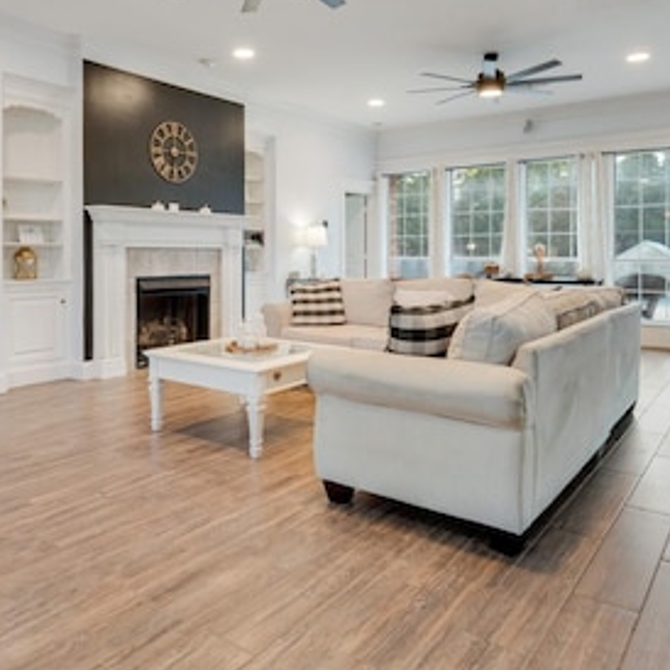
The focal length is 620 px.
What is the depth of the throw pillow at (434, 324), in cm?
273.8
